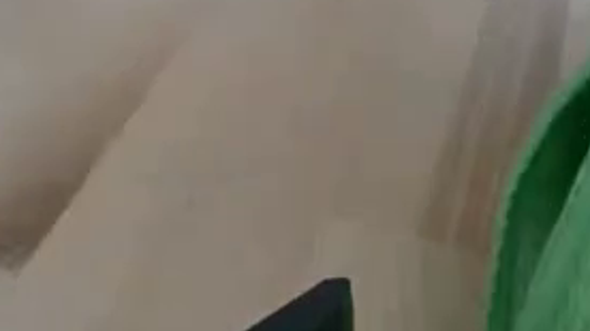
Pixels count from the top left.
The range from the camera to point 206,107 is 0.17 m.
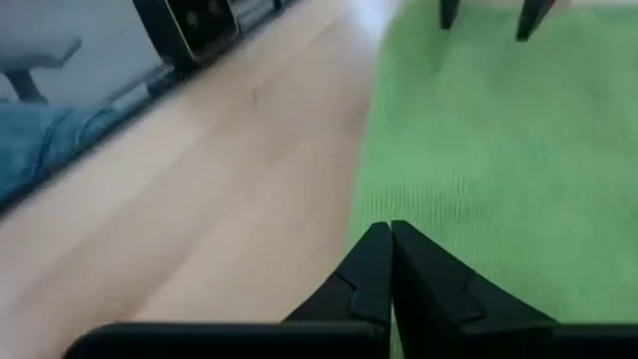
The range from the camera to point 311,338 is 0.04 m.
